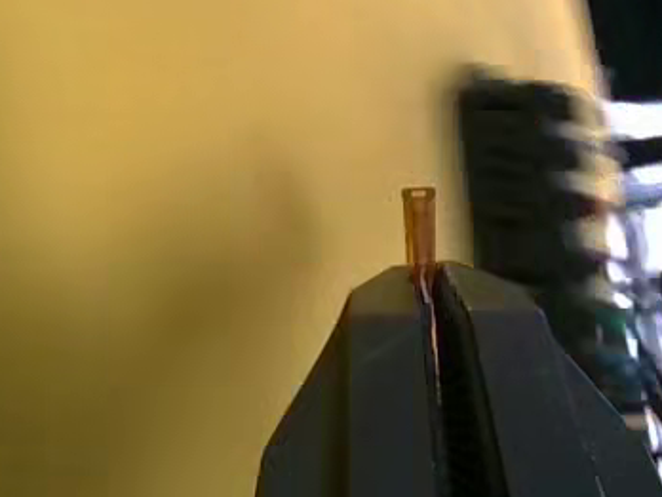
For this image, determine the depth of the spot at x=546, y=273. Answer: 19.3 cm
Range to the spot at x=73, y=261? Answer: 7.9 cm
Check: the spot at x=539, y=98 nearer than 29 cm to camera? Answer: yes
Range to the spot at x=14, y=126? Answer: 7.5 cm
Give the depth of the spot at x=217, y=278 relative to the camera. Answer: 9.8 cm
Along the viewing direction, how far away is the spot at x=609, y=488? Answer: 6.1 cm
